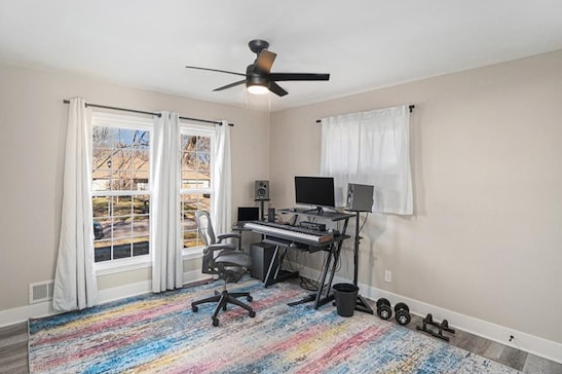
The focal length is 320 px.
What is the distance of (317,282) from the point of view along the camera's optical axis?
4.23 m

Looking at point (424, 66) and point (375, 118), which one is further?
point (375, 118)

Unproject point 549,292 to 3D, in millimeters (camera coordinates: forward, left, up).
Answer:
(2500, -2128, -837)

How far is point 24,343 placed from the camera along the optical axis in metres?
2.64

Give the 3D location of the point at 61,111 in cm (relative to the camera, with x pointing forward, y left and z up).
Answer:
(322, 219, 75)

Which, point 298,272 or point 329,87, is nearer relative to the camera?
point 329,87

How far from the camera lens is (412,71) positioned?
3.06 metres

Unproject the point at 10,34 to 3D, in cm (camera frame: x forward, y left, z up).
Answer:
(237, 196, 111)

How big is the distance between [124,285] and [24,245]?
41.8 inches

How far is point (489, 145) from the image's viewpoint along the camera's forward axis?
2.81 meters

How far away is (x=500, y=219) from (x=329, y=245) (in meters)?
1.60

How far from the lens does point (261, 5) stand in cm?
194

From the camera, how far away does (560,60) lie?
2474mm

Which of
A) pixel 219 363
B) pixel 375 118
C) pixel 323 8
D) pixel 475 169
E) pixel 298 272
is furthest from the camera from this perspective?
pixel 298 272

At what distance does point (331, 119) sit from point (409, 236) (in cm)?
169

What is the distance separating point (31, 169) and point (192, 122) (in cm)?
179

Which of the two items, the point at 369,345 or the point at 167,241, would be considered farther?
the point at 167,241

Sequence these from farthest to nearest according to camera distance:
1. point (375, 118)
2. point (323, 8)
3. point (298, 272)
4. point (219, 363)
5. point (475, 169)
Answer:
point (298, 272) > point (375, 118) > point (475, 169) > point (219, 363) > point (323, 8)

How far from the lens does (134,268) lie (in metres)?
3.72

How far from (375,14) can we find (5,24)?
247cm

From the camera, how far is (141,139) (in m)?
3.88

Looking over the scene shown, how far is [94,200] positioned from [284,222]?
2359mm

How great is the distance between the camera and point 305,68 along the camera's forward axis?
9.81ft
